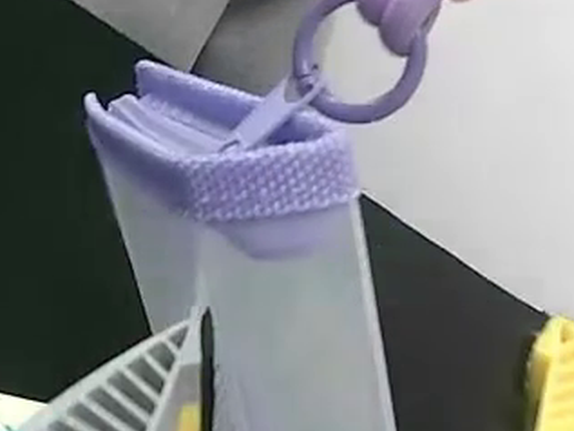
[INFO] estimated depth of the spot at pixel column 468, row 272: 24.4 inches.
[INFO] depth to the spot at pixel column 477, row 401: 19.8 inches.
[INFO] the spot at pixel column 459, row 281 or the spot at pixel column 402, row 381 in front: The spot at pixel column 402, row 381.
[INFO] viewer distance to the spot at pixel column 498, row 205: 37.4 inches.
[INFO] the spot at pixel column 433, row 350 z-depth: 19.8 inches.
